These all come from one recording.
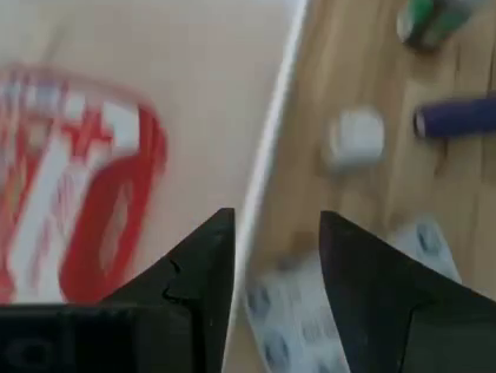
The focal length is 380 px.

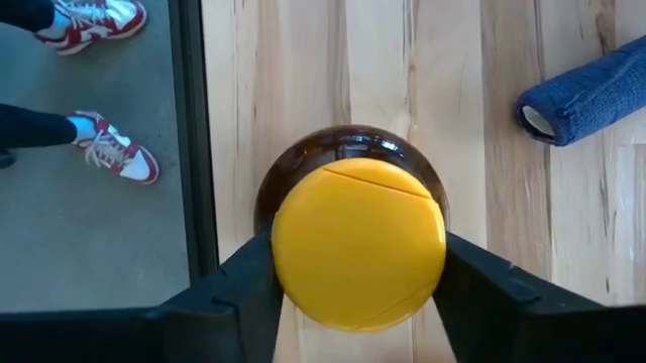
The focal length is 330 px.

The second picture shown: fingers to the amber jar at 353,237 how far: 2.5 cm
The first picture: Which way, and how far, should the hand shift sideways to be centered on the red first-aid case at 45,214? 18.1 cm left
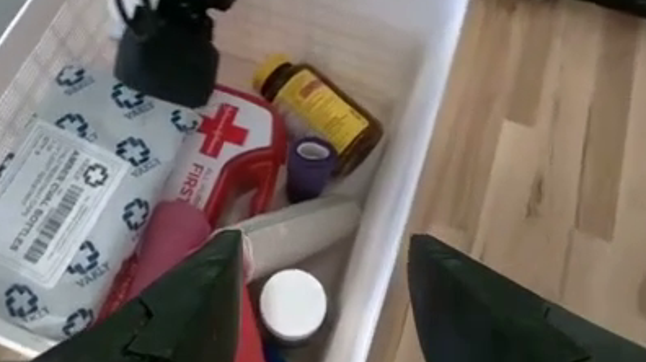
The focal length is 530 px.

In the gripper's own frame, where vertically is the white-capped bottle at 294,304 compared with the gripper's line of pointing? 17.6 cm down
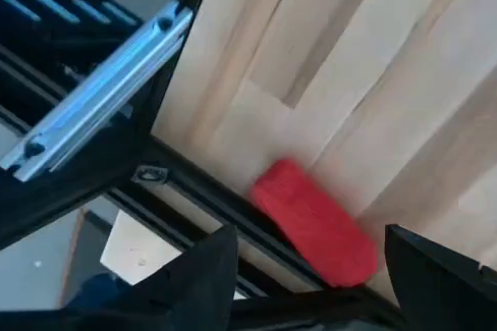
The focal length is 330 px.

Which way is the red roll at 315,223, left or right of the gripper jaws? right
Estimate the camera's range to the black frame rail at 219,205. 27.1 cm
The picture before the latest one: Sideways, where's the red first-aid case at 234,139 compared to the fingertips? 5.9 cm left
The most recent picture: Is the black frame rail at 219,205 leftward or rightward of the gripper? left
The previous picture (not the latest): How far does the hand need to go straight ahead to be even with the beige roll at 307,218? 31.8 cm
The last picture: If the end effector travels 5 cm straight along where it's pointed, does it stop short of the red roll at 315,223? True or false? true
